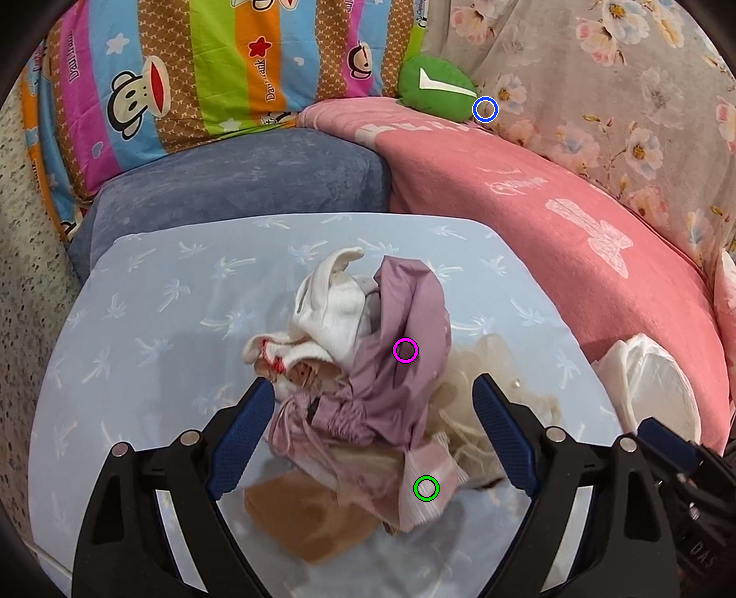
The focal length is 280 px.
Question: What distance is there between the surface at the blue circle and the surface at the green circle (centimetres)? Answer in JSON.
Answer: {"estimate_cm": 130.0}

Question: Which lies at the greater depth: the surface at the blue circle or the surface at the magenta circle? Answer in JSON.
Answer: {"estimate": "surface at the blue circle"}

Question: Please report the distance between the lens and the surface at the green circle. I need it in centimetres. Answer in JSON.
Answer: {"estimate_cm": 11.7}

